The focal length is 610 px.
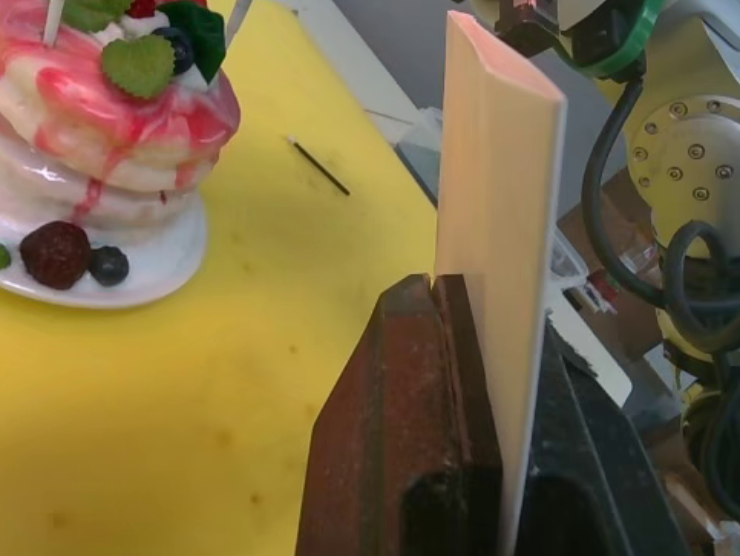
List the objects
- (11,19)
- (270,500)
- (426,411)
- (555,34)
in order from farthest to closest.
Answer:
(270,500)
(11,19)
(555,34)
(426,411)

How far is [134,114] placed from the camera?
176 mm

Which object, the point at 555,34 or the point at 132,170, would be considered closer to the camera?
the point at 555,34

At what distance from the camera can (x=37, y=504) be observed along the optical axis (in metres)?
0.155

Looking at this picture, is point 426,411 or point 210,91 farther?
point 210,91

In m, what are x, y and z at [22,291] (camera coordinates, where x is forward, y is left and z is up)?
(0.181, 0.102, -0.004)

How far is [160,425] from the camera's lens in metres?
0.195

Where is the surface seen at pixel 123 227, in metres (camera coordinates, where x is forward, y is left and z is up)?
(0.207, 0.083, 0.017)

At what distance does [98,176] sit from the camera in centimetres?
18.5

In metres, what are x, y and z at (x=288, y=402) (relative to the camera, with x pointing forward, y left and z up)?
(0.241, 0.032, -0.048)

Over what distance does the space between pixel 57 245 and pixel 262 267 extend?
0.109 metres

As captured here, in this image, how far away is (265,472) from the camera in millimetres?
211

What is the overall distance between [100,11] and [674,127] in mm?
191

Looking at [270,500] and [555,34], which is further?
[270,500]

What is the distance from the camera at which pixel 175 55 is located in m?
0.181

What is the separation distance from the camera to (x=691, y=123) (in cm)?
20.2

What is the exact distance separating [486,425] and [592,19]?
0.154 m

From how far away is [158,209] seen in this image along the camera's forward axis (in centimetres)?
21.0

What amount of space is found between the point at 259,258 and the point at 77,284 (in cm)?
10.0

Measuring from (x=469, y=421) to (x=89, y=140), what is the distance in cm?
15.7

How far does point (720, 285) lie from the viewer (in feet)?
0.735

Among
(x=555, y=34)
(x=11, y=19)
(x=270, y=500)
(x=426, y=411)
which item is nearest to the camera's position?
(x=426, y=411)

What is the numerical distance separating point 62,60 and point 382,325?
144 mm
